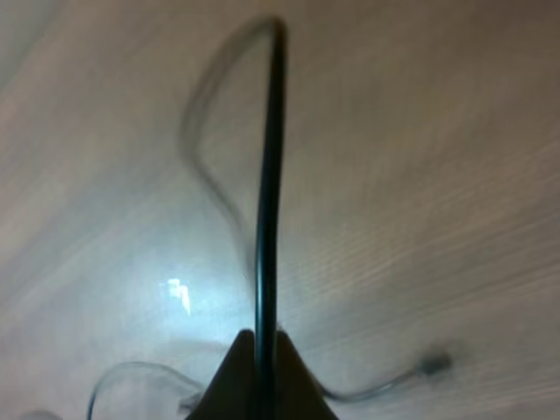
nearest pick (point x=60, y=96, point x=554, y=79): Point x=554, y=79.
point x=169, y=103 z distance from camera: 12.7 in.
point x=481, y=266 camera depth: 8.4 in.
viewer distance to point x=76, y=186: 14.7 in.
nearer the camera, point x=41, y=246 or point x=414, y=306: Point x=414, y=306.
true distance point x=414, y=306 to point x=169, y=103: 9.8 in.
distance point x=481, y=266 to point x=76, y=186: 14.2 in.
